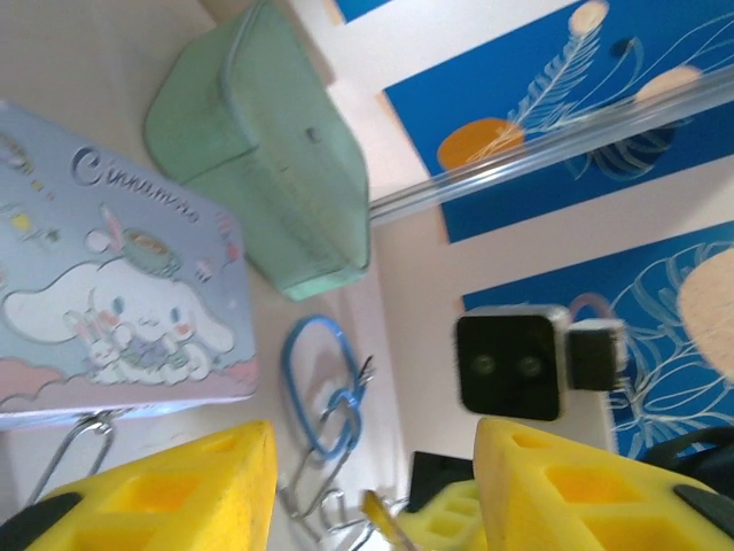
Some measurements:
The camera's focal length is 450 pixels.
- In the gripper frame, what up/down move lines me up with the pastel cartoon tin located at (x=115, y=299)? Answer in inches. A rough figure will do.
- 1 in down.
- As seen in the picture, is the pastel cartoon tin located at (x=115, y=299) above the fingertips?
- Yep.
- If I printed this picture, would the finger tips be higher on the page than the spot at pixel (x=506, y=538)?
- Yep.
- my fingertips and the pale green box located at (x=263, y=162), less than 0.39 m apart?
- Yep.
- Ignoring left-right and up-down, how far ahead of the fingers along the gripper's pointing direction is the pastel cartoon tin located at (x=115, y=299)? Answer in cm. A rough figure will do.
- 11 cm.
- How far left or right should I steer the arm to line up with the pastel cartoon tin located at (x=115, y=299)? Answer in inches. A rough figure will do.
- 5 in to the left.
